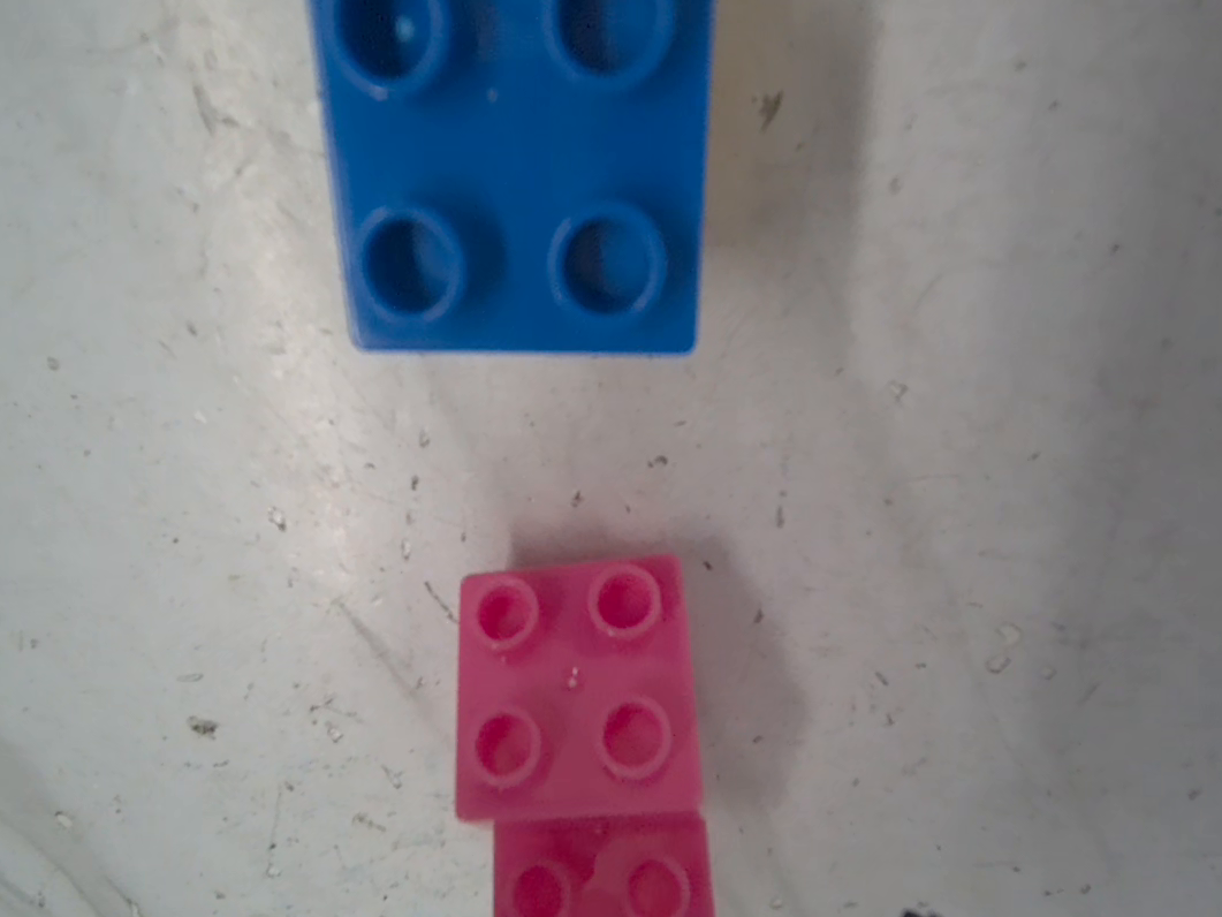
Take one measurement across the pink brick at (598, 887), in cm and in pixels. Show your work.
Physical size ≈ 3.0 cm
Edge pixels: (495, 892), (710, 883)
Apparent size = √((710 - 495)² + (892 - 883)²) = 215 px
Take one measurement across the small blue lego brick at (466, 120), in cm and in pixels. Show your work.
Physical size ≈ 3.0 cm
Edge pixels: (326, 120), (706, 120)
Apparent size = 706 - 326 = 380 px
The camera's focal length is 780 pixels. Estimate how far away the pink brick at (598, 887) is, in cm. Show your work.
Distance from the camera = focal length × physical size / apparent size = 780 × 3.0 / 215 = 10.9 cm
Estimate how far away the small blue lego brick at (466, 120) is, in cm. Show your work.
Distance from the camera = focal length × physical size / apparent size = 780 × 3.0 / 380 = 6.2 cm
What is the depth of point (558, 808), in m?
0.096
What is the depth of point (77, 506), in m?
0.124
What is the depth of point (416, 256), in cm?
6.7
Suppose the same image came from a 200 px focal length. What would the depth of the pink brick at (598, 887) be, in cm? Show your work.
Distance from the camera = focal length × physical size / apparent size = 200 × 3.0 / 215 = 2.8 cm
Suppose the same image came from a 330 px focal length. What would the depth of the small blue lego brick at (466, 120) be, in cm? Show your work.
Distance from the camera = focal length × physical size / apparent size = 330 × 3.0 / 380 = 2.6 cm
